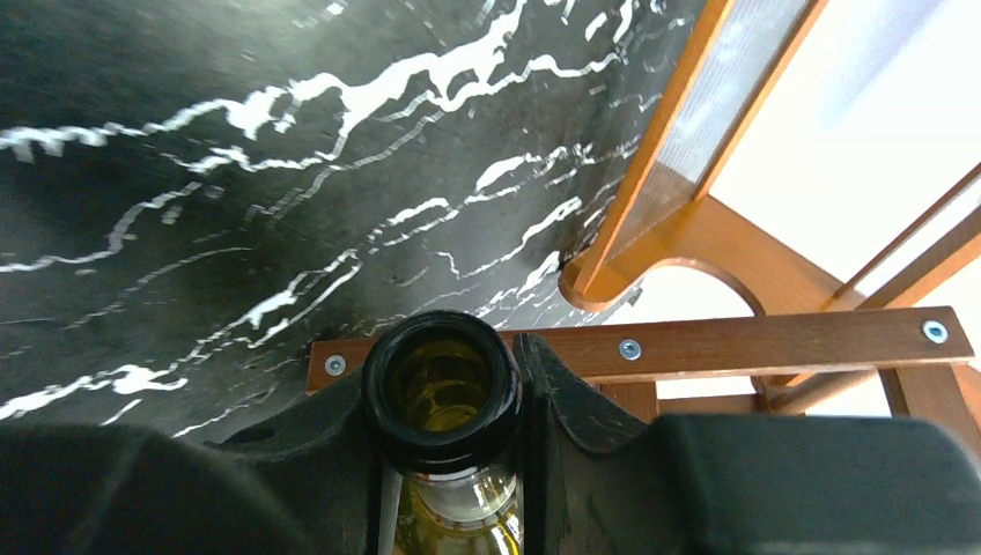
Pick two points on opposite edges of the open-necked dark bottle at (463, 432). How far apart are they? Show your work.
True size ≈ 2.9 cm
Endpoints: (374, 433), (519, 432)
Size in the image = √((519 − 374)² + (433 − 432)²) = 145 px
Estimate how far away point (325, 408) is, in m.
0.09
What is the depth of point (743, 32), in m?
0.27
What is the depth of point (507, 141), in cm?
19.2
